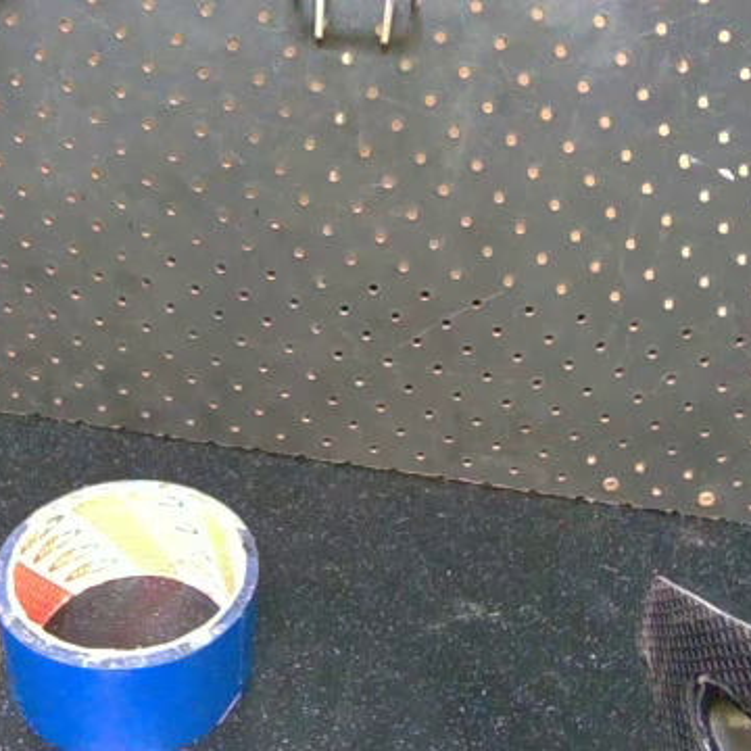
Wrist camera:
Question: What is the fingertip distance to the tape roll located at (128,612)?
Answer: Estimated at 0.211m.

